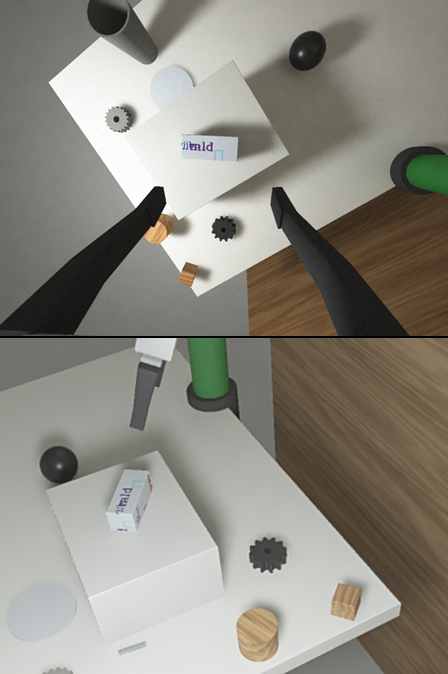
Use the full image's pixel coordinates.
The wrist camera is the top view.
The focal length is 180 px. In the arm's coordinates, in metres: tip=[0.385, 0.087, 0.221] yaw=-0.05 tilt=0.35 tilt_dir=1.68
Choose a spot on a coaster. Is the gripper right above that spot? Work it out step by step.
Coaster: at (169, 86)
Where the gripper would land: (229, 171)
Offset right in the picture ≈ -0.129 m
Offset up in the picture ≈ 0.163 m
Picture right, in the arm's axes = (cos(yaw), sin(yaw)) = (cos(-0.05), sin(-0.05)) = (0.999, -0.050)
Picture up, in the arm's axes = (-sin(yaw), cos(yaw)) = (0.050, 0.999)
Move = offset right · picture right + offset up · picture up = -0.129 · (0.999, -0.050) + 0.163 · (0.050, 0.999) = (-0.121, 0.169) m
Target = tip + move = (0.385, 0.087) + (-0.121, 0.169) = (0.264, 0.256) m
Length of the move = √((-0.121)² + 0.169²) = 0.208 m
Lined up (within 0.02 m)? 0.208 ≥ 0.02, so no
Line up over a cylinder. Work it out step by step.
Cylinder: at (160, 229)
Where the gripper would land: (229, 171)
Offset right in the picture ≈ -0.144 m
Offset up in the picture ≈ -0.128 m
Picture right, in the arm's axes = (cos(yaw), sin(yaw)) = (cos(-0.05), sin(-0.05)) = (0.999, -0.050)
Picture up, in the arm's axes = (-sin(yaw), cos(yaw)) = (0.050, 0.999)
Move = offset right · picture right + offset up · picture up = -0.144 · (0.999, -0.050) + (-0.128) · (0.050, 0.999) = (-0.150, -0.121) m
Target = tip + move = (0.385, 0.087) + (-0.150, -0.121) = (0.235, -0.034) m
Length of the move = √((-0.150)² + (-0.121)²) = 0.193 m
Lined up already (within 0.02 m)? 0.193 ≥ 0.02, so no
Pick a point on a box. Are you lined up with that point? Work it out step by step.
Box: at (209, 148)
Where the gripper would land: (229, 171)
Offset right in the picture ≈ -0.026 m
Offset up in the picture ≈ 0.037 m
Picture right, in the arm's axes = (cos(yaw), sin(yaw)) = (cos(-0.05), sin(-0.05)) = (0.999, -0.050)
Picture up, in the arm's axes = (-sin(yaw), cos(yaw)) = (0.050, 0.999)
Move = offset right · picture right + offset up · picture up = -0.026 · (0.999, -0.050) + 0.037 · (0.050, 0.999) = (-0.024, 0.038) m
Target = tip + move = (0.385, 0.087) + (-0.024, 0.038) = (0.361, 0.125) m
Length of the move = √((-0.024)² + 0.038²) = 0.045 m
Lined up (within 0.02 m)? 0.045 ≥ 0.02, so no
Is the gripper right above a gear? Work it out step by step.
Gear: at (223, 232)
Where the gripper would land: (229, 171)
Offset right in the picture ≈ -0.019 m
Offset up in the picture ≈ -0.139 m
Picture right, in the arm's axes = (cos(yaw), sin(yaw)) = (cos(-0.05), sin(-0.05)) = (0.999, -0.050)
Picture up, in the arm's axes = (-sin(yaw), cos(yaw)) = (0.050, 0.999)
Move = offset right · picture right + offset up · picture up = -0.019 · (0.999, -0.050) + (-0.139) · (0.050, 0.999) = (-0.026, -0.138) m
Target = tip + move = (0.385, 0.087) + (-0.026, -0.138) = (0.359, -0.051) m
Length of the move = √((-0.026)² + (-0.138)²) = 0.140 m
Lined up (within 0.02 m)? 0.140 ≥ 0.02, so no
